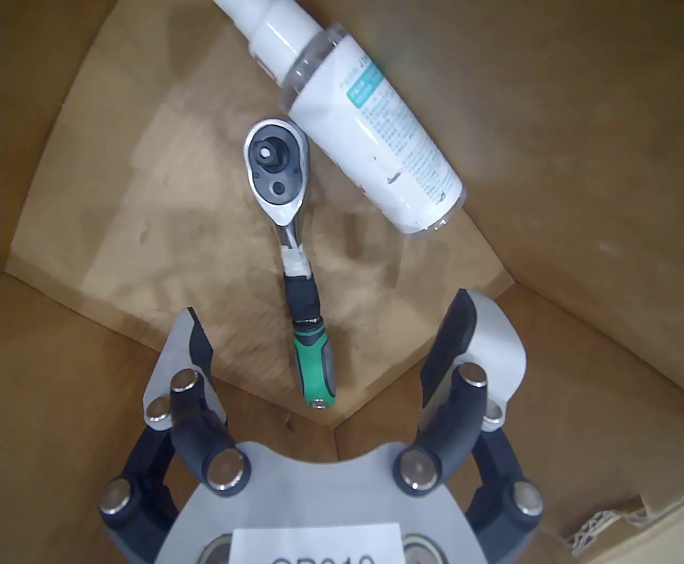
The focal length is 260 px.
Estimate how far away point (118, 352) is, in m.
0.168
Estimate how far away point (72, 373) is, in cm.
14.3
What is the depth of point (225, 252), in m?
0.161
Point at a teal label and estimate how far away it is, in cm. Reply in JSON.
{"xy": [369, 81], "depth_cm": 9.7}
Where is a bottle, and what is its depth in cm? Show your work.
Pixel: (335, 93)
Edges: (305, 132), (379, 69)
Size in pixels = sqrt((379 - 305)^2 + (132 - 69)^2) = 97 px
Physical size ≈ 3.9 cm
Depth = focal length * physical size / size in pixels = 260 * 3.9 / 97 = 10.5 cm
